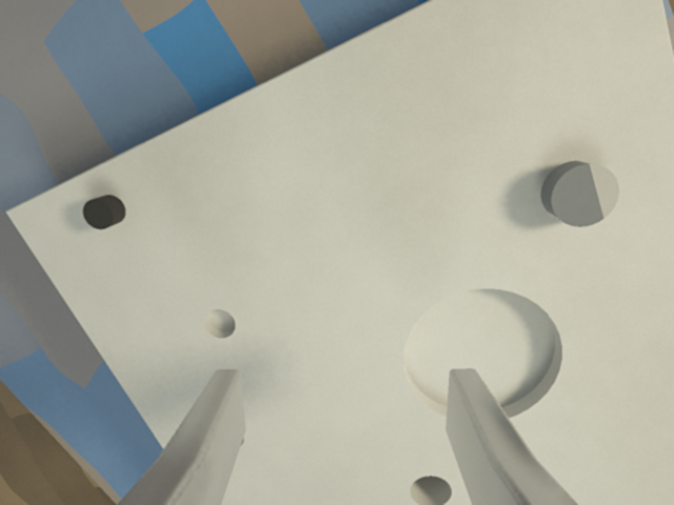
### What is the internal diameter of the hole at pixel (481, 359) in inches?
2

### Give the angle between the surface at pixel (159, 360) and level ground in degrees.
0

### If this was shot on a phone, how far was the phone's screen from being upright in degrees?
71

